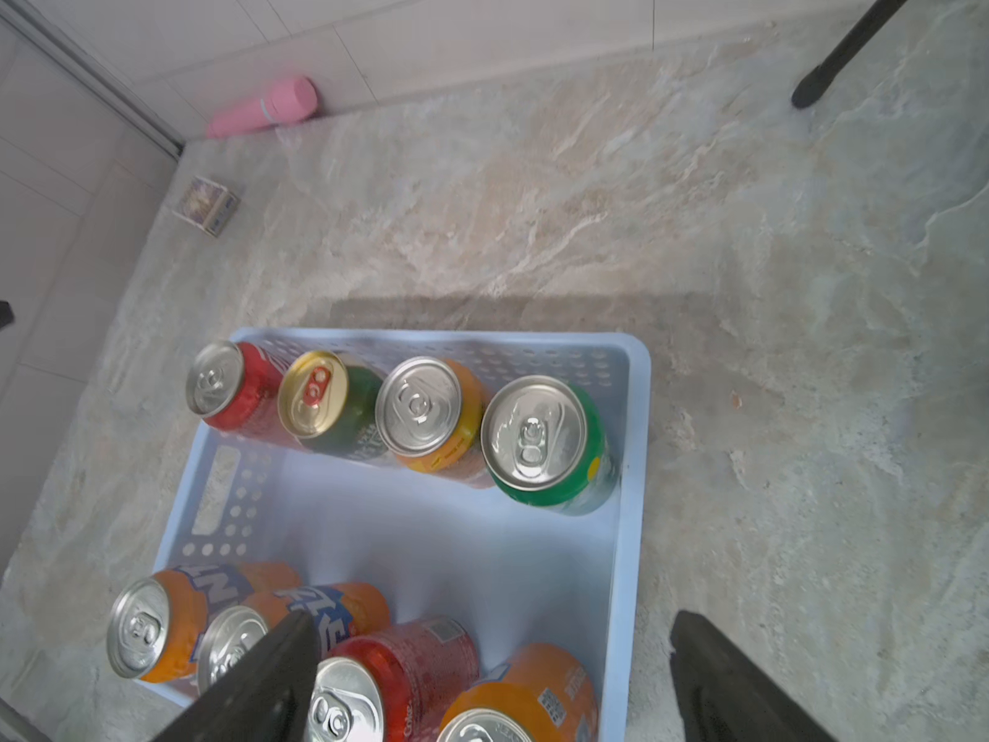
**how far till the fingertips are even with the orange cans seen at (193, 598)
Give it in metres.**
The along-axis distance from the fingertips to the orange cans seen at (193, 598) works out to 0.125 metres.

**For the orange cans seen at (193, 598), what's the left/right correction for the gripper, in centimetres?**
The lateral move that lines the hand up with the orange cans seen at (193, 598) is 19.8 centimetres left.

